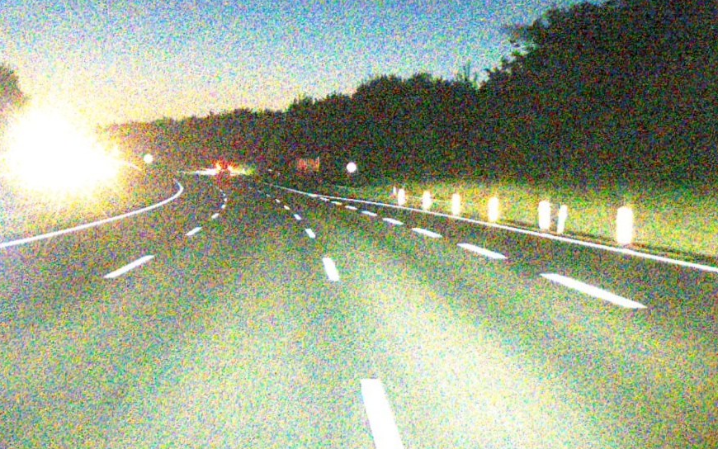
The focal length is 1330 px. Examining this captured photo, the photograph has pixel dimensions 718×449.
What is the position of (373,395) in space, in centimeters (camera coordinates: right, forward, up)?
(11, 997, -122)

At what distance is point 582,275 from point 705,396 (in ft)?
45.3

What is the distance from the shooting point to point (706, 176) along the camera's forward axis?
42.9 metres

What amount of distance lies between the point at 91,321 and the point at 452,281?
8.21 metres

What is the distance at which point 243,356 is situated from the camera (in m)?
12.2

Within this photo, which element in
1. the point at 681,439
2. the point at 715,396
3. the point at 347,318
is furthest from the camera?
the point at 347,318

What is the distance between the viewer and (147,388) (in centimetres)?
1028

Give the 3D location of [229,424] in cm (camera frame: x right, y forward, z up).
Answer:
(-83, 866, -123)

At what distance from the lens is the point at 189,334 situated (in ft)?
45.7

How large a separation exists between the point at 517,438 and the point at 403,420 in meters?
0.87

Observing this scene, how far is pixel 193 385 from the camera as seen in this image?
10.4 meters

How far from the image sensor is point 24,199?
48.7 m

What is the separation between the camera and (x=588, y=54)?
225 ft

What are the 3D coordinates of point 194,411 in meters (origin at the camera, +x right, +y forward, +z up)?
(-1.14, 9.24, -1.23)

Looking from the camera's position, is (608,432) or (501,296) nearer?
(608,432)

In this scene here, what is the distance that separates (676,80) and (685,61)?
25.8 inches

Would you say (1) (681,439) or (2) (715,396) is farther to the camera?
(2) (715,396)

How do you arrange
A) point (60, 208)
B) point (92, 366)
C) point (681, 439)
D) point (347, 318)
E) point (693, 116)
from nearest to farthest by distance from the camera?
point (681, 439), point (92, 366), point (347, 318), point (693, 116), point (60, 208)

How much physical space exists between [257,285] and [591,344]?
829cm

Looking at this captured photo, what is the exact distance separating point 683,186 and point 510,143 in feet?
85.2

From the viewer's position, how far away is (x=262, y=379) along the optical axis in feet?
35.1

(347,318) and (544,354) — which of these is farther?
(347,318)

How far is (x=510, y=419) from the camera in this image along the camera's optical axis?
8.91 meters
